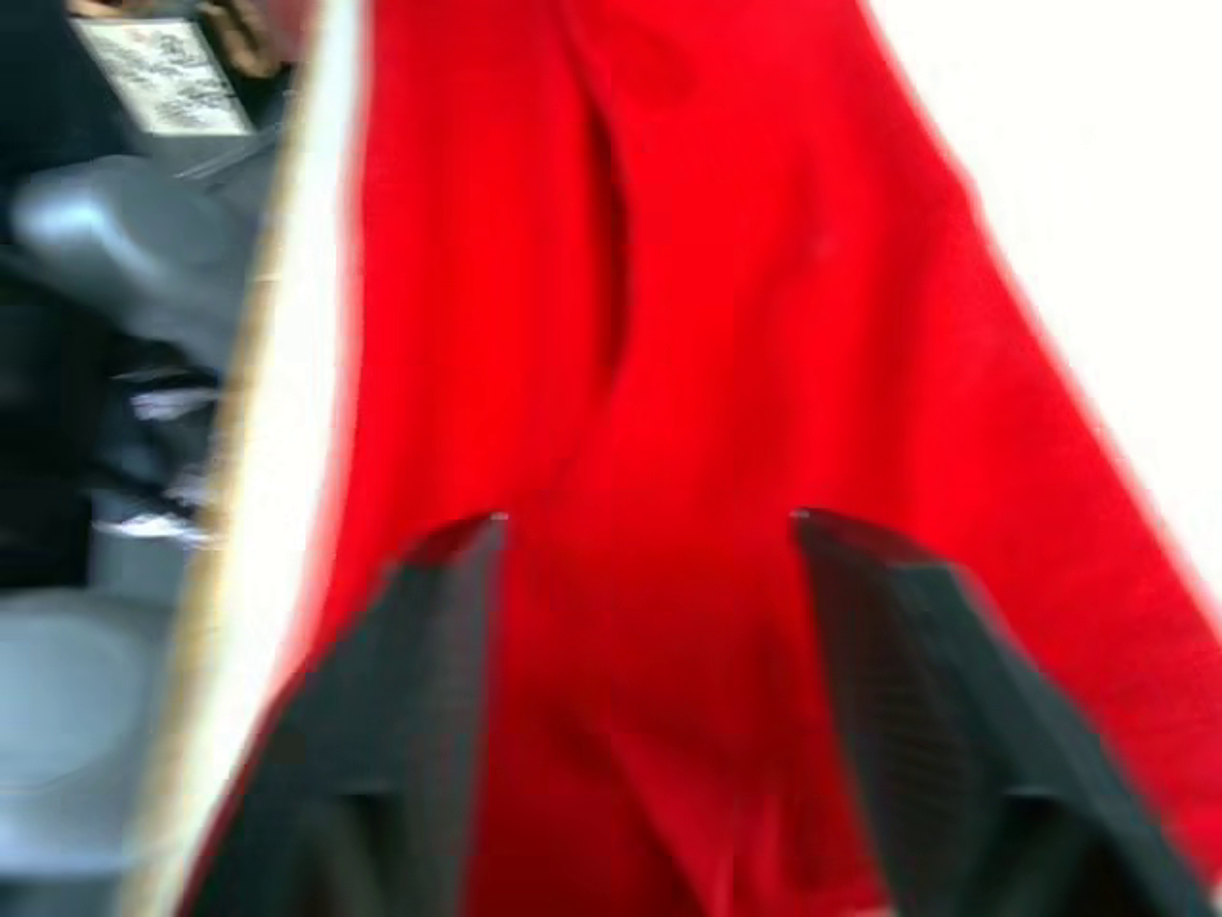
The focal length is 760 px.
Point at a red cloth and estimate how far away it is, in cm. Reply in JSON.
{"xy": [690, 297], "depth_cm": 15.1}
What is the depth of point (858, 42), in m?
0.19
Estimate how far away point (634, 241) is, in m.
0.16
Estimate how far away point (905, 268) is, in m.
0.15
